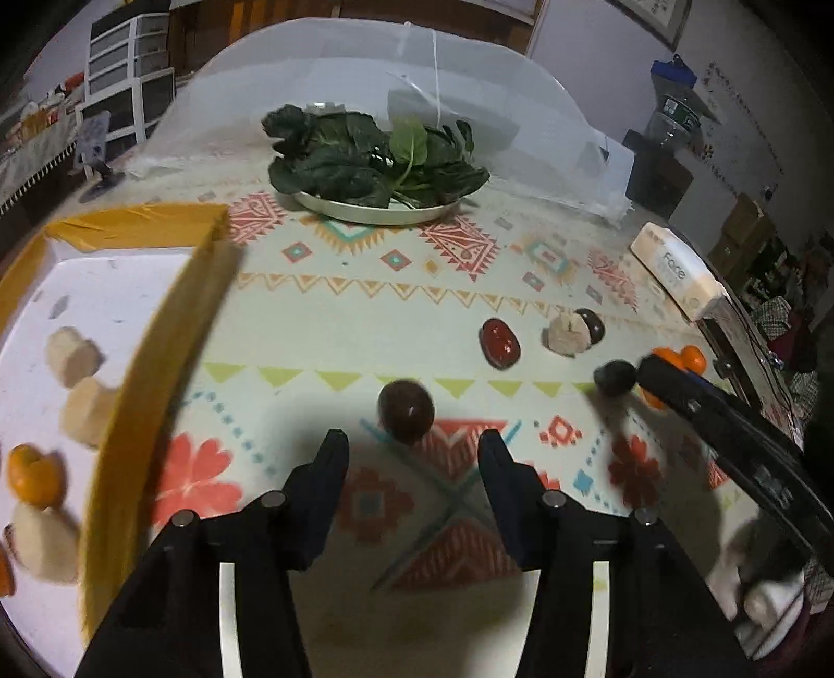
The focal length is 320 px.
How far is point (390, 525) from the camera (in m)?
0.12
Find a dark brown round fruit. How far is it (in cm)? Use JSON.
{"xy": [404, 406], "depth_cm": 13.0}
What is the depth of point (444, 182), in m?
0.23
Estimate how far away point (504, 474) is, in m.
0.09
